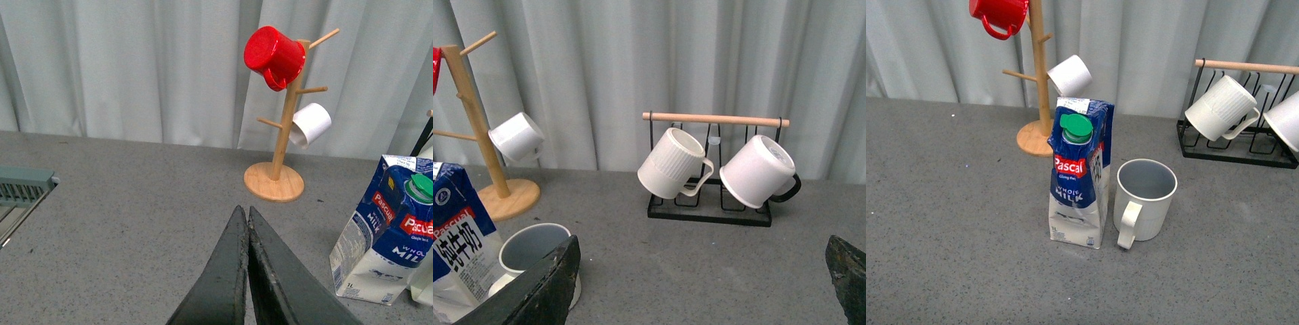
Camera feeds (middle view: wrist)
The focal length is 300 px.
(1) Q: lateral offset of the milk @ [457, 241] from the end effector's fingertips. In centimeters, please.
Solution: Left by 22.9 cm
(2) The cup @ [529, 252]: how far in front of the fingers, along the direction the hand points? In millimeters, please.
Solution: 209 mm
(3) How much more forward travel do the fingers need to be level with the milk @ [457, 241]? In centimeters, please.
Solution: 15.4 cm
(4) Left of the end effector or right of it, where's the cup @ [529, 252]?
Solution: Left
